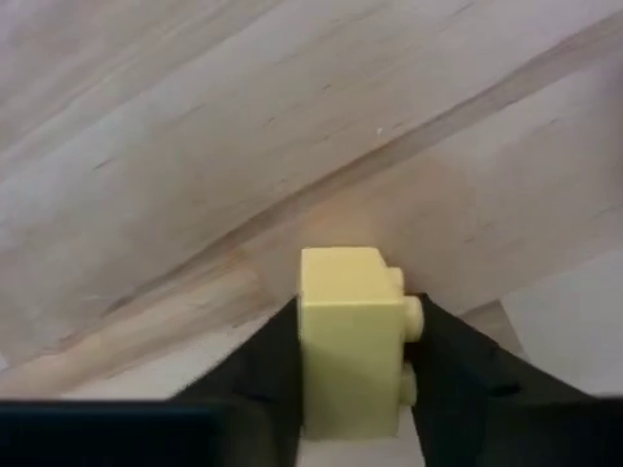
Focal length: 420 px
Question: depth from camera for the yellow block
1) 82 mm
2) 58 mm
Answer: 1

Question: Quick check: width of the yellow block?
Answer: 21 mm

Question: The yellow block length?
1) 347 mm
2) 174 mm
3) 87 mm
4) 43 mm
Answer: 4

